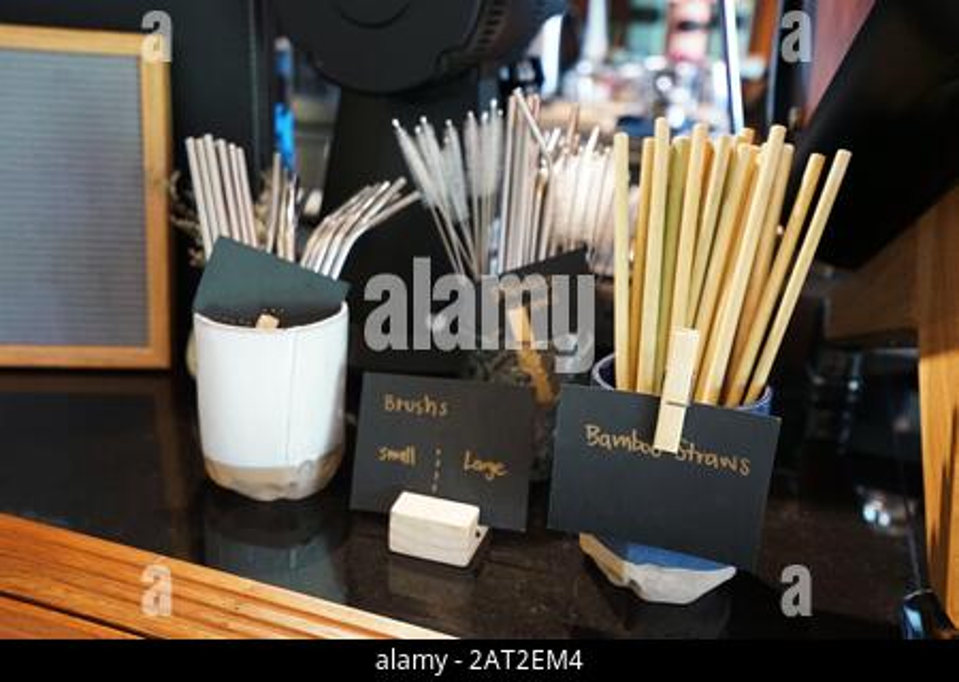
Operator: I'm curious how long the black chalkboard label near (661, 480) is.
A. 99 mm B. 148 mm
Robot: A. 99 mm
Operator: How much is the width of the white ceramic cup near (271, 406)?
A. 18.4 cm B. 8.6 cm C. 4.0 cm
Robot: B. 8.6 cm
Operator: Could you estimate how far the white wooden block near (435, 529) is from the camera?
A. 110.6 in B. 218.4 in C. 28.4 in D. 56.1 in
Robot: C. 28.4 in
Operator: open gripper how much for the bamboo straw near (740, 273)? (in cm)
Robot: 0.8 cm
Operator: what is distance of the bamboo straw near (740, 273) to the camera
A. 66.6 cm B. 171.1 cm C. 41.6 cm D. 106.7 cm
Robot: A. 66.6 cm
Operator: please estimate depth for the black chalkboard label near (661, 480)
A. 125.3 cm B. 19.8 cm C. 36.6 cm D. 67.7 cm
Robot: D. 67.7 cm
